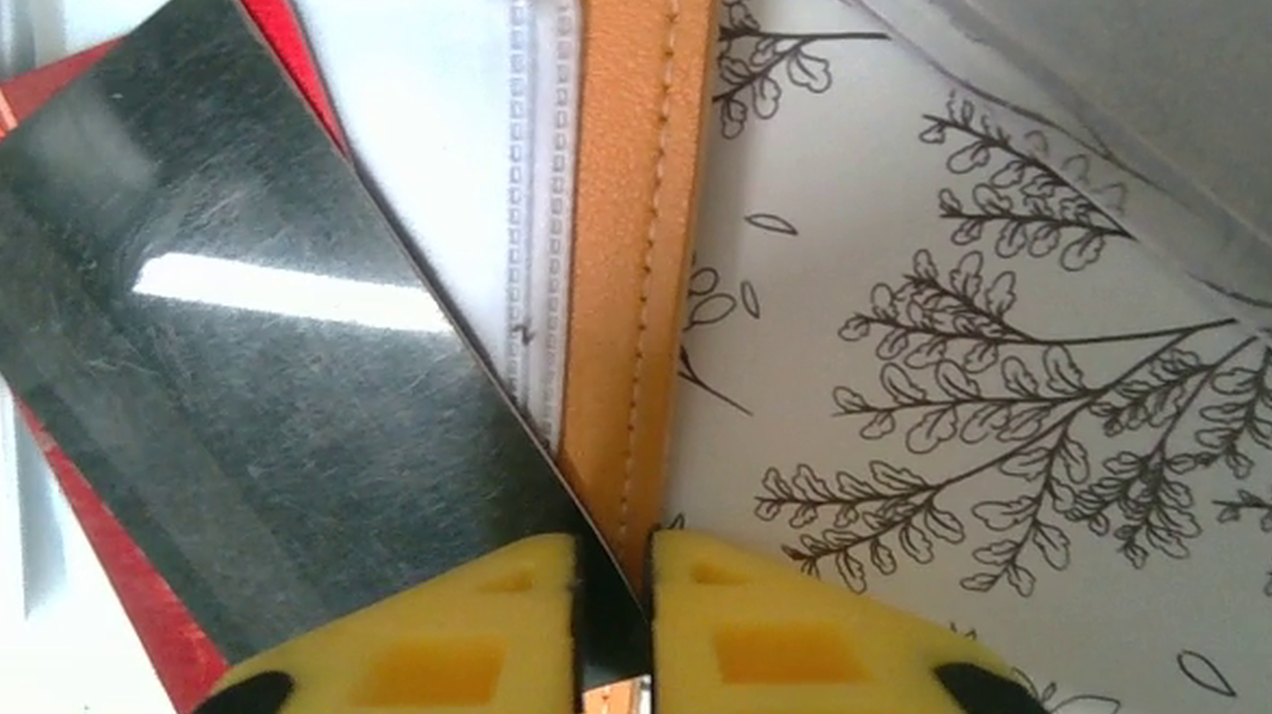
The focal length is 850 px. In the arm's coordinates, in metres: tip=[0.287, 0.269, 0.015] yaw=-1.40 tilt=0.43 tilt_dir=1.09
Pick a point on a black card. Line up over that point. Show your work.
Black card: at (246, 359)
Spot straight below the gripper: (620, 555)
Error right in the picture ≈ -0.037 m
Error up in the picture ≈ 0.025 m
Picture right, in the arm's axes = (cos(yaw), sin(yaw)) = (cos(-1.40), sin(-1.40)) = (0.170, -0.985)
Picture up, in the arm's axes = (-sin(yaw), cos(yaw)) = (0.985, 0.170)
Move = error right · picture right + error up · picture up = -0.037 · (0.170, -0.985) + 0.025 · (0.985, 0.170) = (0.018, 0.041) m
New position = tip + move = (0.287, 0.269) + (0.018, 0.041) = (0.305, 0.310) m
Distance to move = √(0.018² + 0.041²) = 0.045 m
Lined up already (within 0.02 m)? 0.045 ≥ 0.02, so no
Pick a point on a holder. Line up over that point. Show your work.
Holder: at (637, 163)
Spot straight below the gripper: (620, 555)
Error right in the picture ≈ 0.005 m
Error up in the picture ≈ 0.045 m
Picture right, in the arm's axes = (cos(yaw), sin(yaw)) = (cos(-1.40), sin(-1.40)) = (0.170, -0.985)
Picture up, in the arm's axes = (-sin(yaw), cos(yaw)) = (0.985, 0.170)
Move = error right · picture right + error up · picture up = 0.005 · (0.170, -0.985) + 0.045 · (0.985, 0.170) = (0.045, 0.003) m
New position = tip + move = (0.287, 0.269) + (0.045, 0.003) = (0.332, 0.272) m
Distance to move = √(0.045² + 0.003²) = 0.045 m
Lined up already (within 0.02 m)? 0.045 ≥ 0.02, so no
